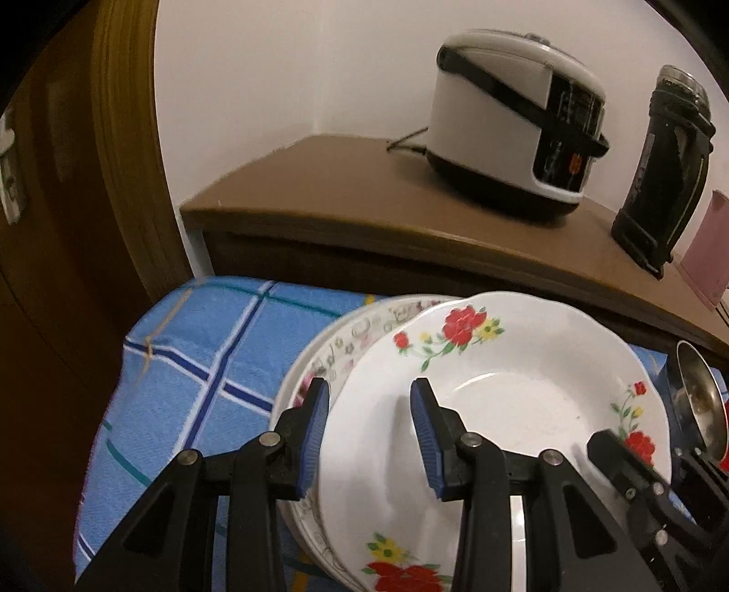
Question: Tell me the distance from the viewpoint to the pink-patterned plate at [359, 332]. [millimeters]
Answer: 143

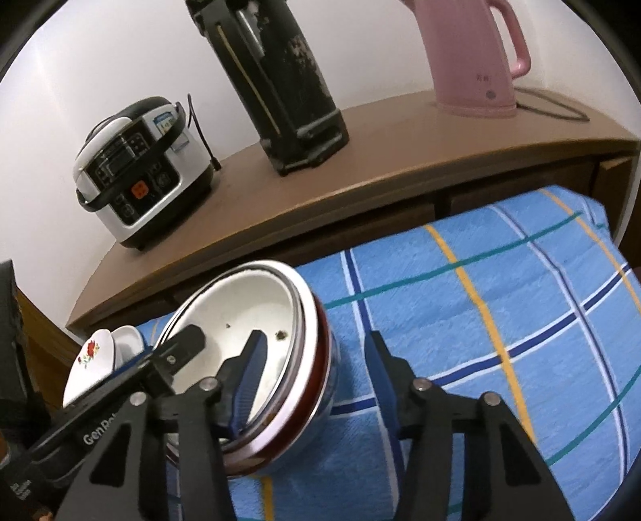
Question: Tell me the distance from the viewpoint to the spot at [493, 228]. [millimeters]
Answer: 174

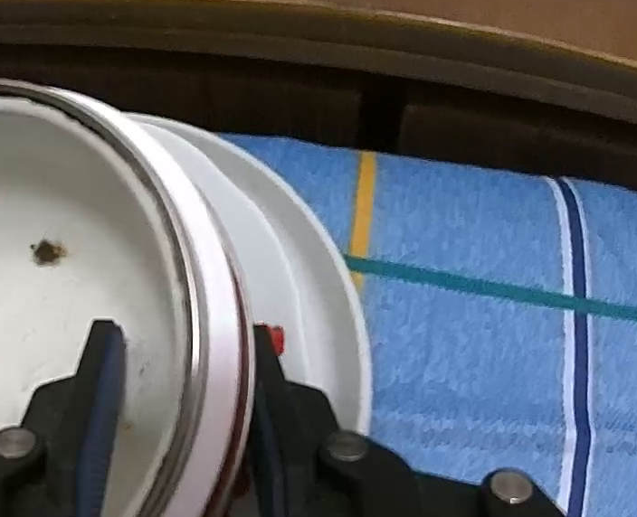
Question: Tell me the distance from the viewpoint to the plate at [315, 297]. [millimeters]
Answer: 169

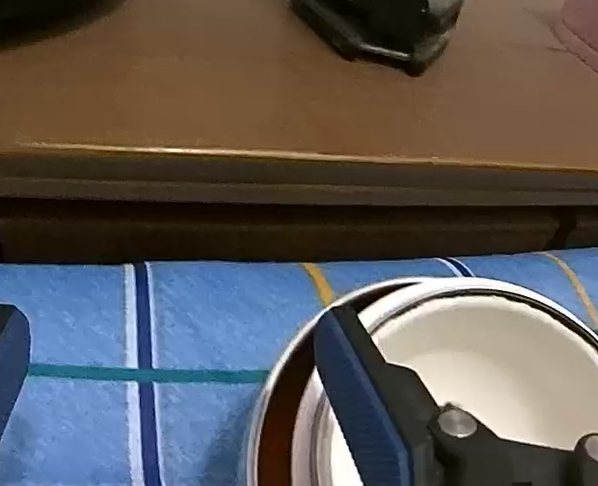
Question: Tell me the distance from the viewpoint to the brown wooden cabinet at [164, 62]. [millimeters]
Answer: 248

